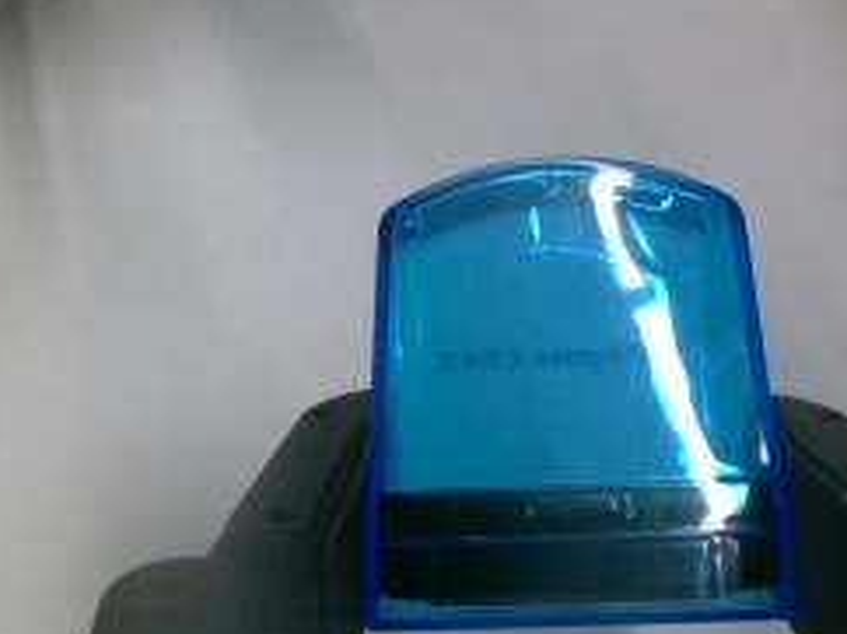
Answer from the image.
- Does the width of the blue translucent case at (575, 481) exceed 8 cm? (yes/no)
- No.
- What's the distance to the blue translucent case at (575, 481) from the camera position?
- 8.0 cm.
